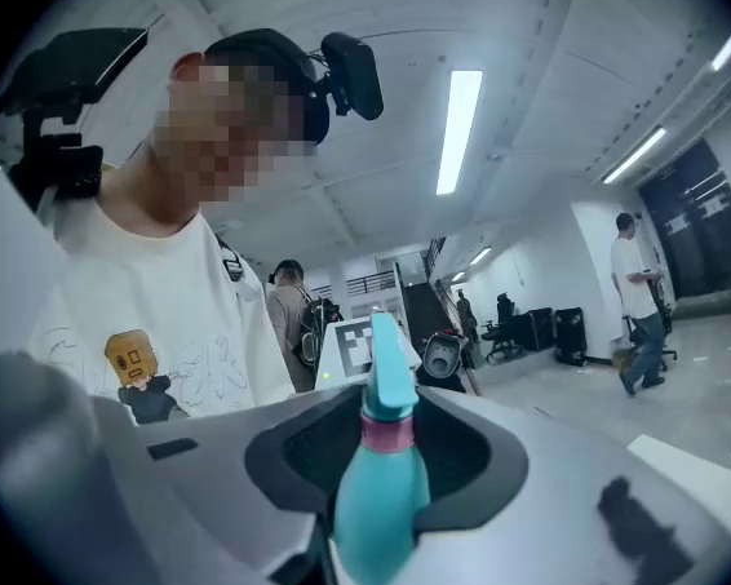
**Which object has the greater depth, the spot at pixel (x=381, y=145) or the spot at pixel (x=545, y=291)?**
spot at pixel (x=545, y=291)

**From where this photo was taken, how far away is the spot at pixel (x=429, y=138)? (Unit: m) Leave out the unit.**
1.59

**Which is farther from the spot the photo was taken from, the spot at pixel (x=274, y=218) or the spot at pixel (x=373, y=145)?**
spot at pixel (x=274, y=218)

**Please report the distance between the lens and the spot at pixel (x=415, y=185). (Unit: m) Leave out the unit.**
2.28

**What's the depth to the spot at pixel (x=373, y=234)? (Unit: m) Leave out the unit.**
3.37

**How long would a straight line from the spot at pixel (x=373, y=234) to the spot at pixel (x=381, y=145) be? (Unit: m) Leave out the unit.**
1.77

